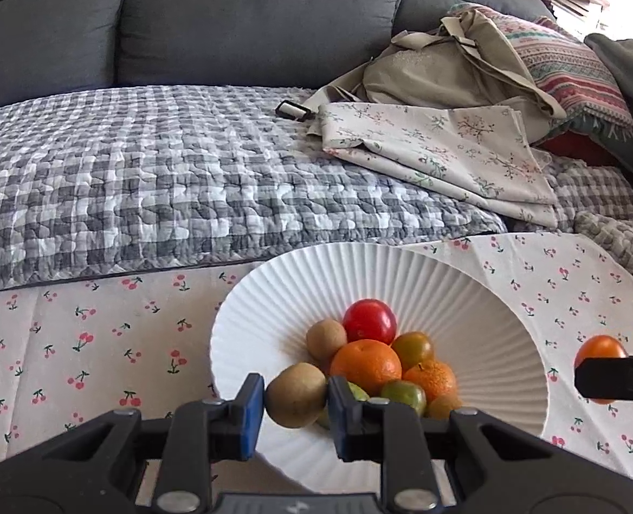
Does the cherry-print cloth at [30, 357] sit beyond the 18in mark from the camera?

no

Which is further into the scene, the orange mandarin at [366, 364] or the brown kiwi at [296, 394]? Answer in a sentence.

My answer is the orange mandarin.

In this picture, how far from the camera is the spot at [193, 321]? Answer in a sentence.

It's about 11.1in away.

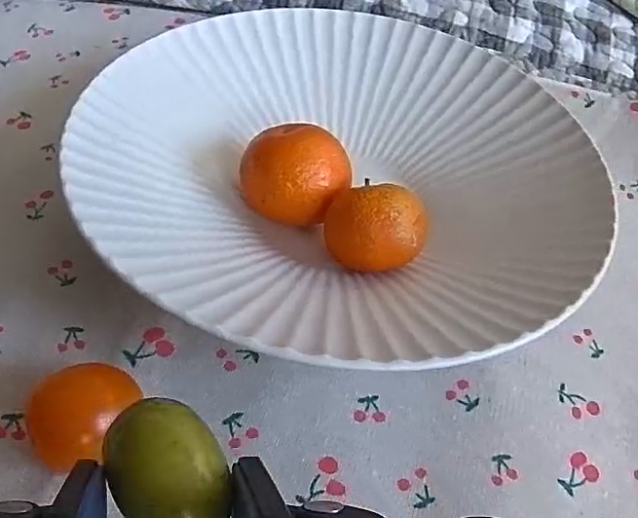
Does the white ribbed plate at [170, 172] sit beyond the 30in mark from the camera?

no

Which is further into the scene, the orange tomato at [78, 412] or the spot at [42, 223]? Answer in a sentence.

My answer is the spot at [42, 223].

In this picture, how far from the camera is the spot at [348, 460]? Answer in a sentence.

It's about 8.8in away.

